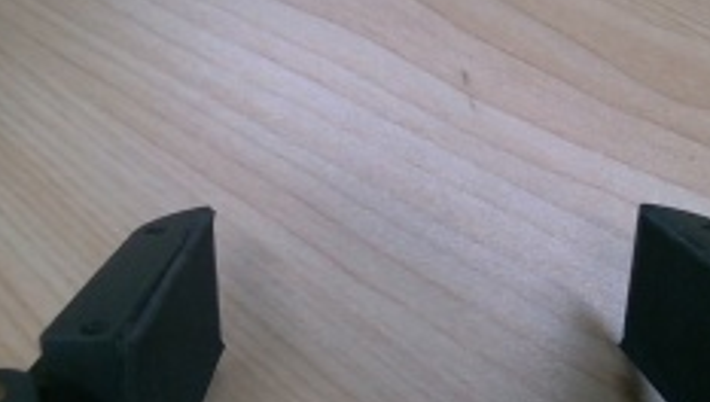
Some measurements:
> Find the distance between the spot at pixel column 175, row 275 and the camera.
Its depth is about 7.5cm.
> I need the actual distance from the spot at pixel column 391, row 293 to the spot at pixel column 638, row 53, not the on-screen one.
About 7.3cm.
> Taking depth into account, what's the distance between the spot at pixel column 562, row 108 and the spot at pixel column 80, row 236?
About 9.4cm, straight-line.
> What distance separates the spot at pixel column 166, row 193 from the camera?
12.4cm, roughly.
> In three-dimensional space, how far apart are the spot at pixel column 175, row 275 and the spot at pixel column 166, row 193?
~5.2cm
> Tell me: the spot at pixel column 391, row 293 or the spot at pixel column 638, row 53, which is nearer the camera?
Closer: the spot at pixel column 391, row 293
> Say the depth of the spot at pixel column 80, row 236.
I'd estimate 12.0cm.
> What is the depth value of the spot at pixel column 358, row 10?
It's roughly 14.3cm from the lens.
